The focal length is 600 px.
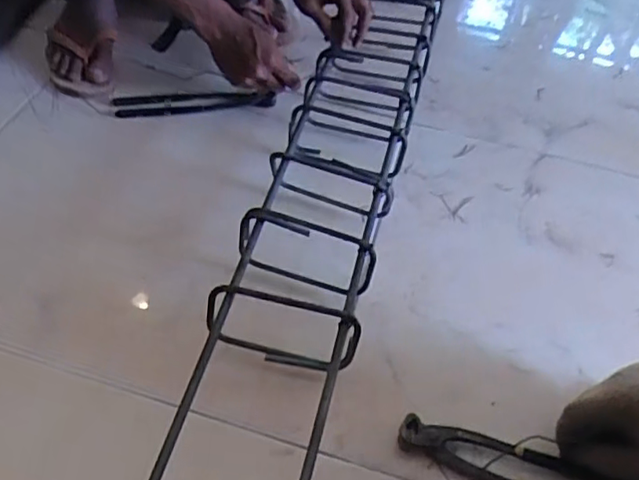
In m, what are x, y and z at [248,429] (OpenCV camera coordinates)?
(-0.065, 0.175, 0.547)

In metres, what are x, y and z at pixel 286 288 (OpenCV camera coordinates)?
(-0.035, 0.052, 0.640)

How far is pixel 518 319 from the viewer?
0.68 m

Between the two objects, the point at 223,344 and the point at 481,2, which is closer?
the point at 223,344

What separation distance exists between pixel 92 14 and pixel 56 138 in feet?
0.58

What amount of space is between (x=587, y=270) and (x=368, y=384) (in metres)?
0.34

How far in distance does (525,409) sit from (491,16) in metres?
0.48

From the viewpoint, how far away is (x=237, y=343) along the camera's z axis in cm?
57.4

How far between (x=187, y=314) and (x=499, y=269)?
0.38 meters

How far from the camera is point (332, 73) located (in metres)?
0.63

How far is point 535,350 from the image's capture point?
653 mm

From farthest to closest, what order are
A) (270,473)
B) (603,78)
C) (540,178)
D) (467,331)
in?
(603,78), (540,178), (467,331), (270,473)

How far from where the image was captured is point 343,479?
52.6 centimetres

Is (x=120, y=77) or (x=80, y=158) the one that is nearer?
(x=80, y=158)

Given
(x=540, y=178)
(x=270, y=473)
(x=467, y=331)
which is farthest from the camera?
(x=540, y=178)

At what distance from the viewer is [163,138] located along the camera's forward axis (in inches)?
30.31

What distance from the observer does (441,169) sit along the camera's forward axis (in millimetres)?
838

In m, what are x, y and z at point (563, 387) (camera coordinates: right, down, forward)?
(0.249, 0.150, 0.615)

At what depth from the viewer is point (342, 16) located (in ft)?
1.56

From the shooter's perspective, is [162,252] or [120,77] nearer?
[162,252]

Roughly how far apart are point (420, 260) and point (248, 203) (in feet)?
0.72

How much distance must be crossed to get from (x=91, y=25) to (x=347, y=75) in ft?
1.26

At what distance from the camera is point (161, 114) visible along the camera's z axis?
0.74m
